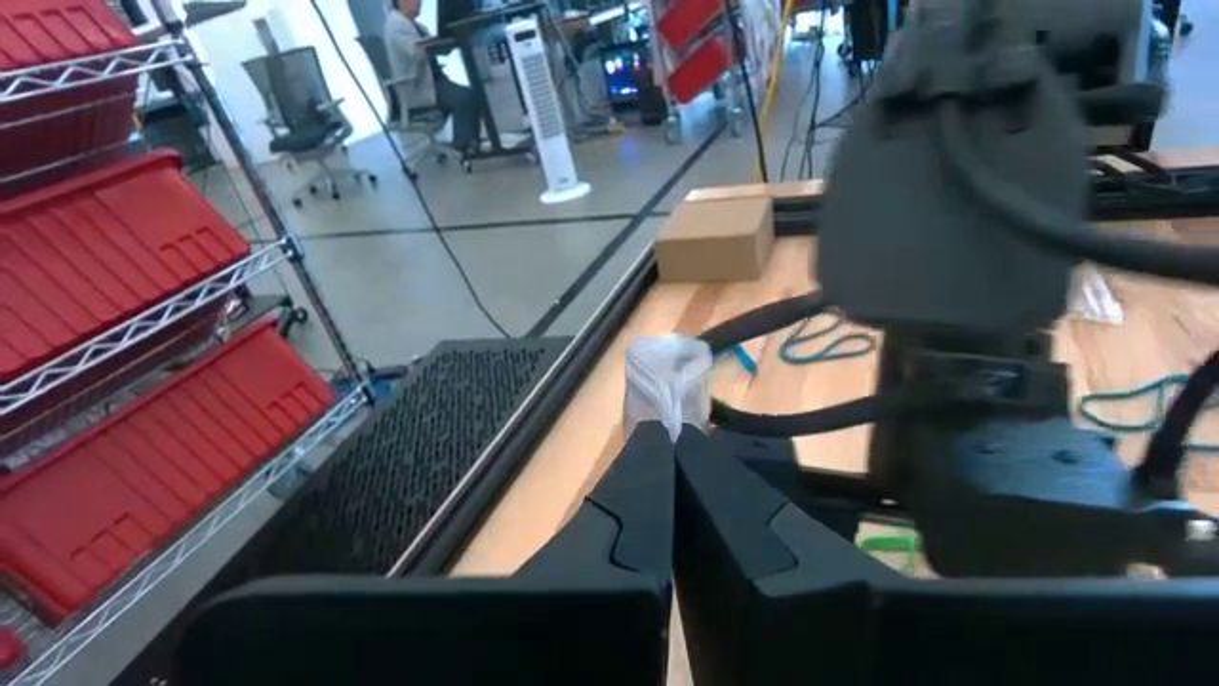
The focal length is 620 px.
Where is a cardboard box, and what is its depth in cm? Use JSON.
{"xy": [717, 235], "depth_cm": 61.4}
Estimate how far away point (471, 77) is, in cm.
405.8
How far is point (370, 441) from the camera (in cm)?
79.9
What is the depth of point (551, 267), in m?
2.77
